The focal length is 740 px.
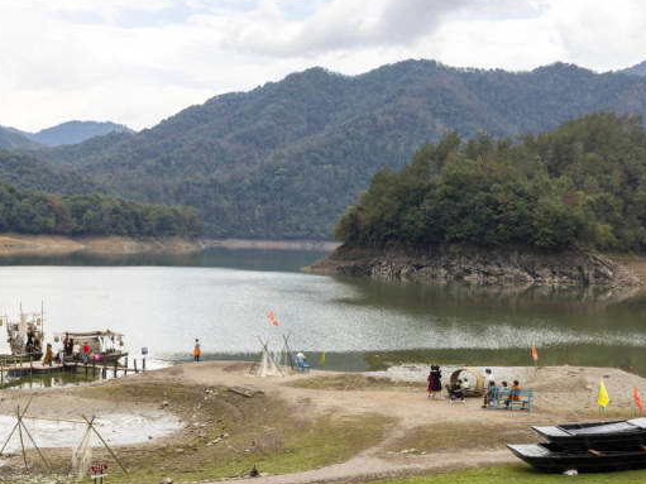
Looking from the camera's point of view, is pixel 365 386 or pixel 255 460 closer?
pixel 255 460

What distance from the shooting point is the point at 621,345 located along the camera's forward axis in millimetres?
65788

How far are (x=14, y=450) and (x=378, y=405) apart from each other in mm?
16973

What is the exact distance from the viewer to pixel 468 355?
193 ft

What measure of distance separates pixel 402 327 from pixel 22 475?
163 feet

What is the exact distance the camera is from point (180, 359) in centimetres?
5696

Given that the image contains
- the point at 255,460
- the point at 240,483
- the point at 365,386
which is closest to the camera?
the point at 240,483

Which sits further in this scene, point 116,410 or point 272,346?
point 272,346

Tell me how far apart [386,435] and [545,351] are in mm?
35361

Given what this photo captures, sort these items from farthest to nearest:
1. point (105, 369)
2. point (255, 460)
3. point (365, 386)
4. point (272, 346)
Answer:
1. point (272, 346)
2. point (105, 369)
3. point (365, 386)
4. point (255, 460)

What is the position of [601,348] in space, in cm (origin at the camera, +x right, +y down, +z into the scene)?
(2422, 928, 6432)

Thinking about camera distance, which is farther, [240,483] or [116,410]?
[116,410]

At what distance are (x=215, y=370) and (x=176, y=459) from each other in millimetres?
18781

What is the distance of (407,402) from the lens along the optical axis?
123 feet

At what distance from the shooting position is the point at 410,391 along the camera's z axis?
4274 cm

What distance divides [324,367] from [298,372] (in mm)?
5675

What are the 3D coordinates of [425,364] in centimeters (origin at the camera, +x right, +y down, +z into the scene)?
(759, 912, 5460)

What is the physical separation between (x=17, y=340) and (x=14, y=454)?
2749 cm

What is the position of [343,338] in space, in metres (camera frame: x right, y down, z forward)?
(1.84, 8.80, 67.15)

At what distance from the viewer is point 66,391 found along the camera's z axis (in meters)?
43.4

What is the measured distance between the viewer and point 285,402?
38789 mm

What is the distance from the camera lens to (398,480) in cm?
2381

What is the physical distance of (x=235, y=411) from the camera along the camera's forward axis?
38962 millimetres
